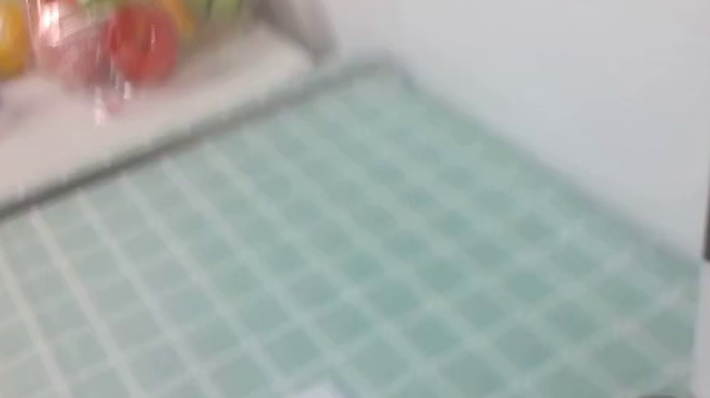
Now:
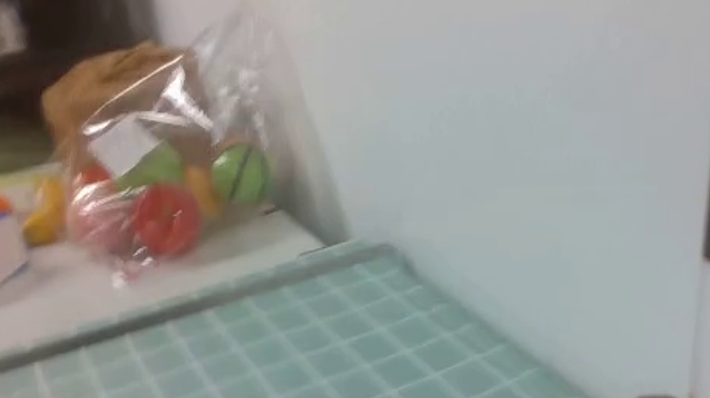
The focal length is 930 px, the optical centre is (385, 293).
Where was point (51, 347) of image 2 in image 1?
[44, 192]
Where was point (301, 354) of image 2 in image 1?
[310, 184]
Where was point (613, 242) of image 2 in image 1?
[650, 49]
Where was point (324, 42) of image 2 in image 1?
out of view
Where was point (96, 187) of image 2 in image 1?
[61, 11]
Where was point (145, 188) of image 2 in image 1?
[114, 9]
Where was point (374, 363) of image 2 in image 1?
[388, 190]
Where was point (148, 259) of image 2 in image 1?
[129, 90]
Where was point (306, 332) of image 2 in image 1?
[311, 161]
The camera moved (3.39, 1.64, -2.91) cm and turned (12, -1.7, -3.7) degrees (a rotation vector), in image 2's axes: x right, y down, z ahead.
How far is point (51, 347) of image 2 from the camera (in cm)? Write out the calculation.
Match in image 1: (44, 192)
Lens distortion: small
Without the rotation = (44, 192) rotated by (-12, 1.7, 3.7) degrees = (77, 367)
Disparity in x = 77 - 51 = 26 px
Pixels from centre = 77 - 385 = -308 px
Depth = (focal length * move right - pixels from centre * move ahead) / disparity = (930 * 3.39 - (-308) * (-2.91)) / 26 = (3152.7 - 896.28) / 26 = 2256.42 / 26 = 86.8 cm
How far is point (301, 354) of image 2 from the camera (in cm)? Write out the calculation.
Match in image 1: (310, 184)
Lens distortion: small
Without the rotation = (310, 184) rotated by (-12, 1.7, 3.7) degrees = (339, 376)
Disparity in x = 339 - 301 = 38 px
Pixels from centre = 339 - 385 = -46 px
Depth = (focal length * move right - pixels from centre * move ahead) / disparity = (930 * 3.39 - (-46) * (-2.91)) / 38 = (3152.7 - 133.86) / 38 = 3018.84 / 38 = 79.4 cm
